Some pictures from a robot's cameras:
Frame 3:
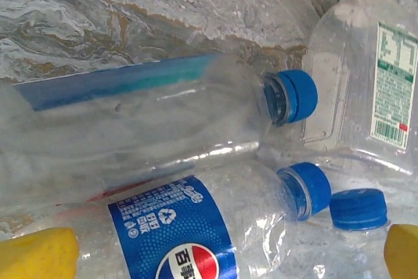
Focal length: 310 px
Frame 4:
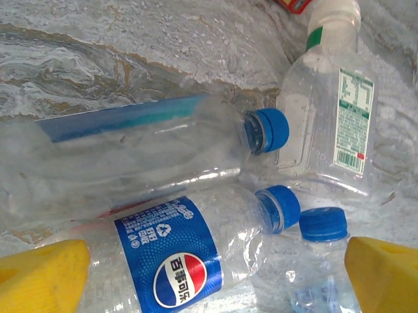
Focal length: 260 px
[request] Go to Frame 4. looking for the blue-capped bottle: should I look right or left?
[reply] left
